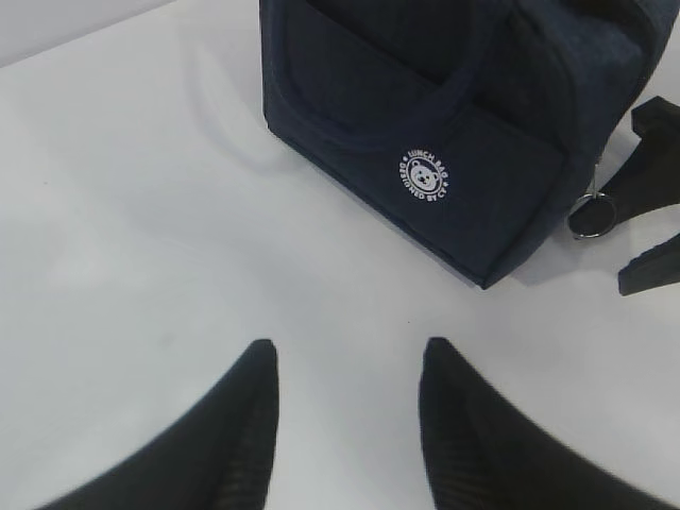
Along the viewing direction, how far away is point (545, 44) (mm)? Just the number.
194

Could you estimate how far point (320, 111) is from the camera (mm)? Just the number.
312

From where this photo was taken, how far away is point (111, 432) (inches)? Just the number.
12.1

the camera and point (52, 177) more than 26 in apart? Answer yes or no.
no

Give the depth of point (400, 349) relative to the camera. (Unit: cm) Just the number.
32.5

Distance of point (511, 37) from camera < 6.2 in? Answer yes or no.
no

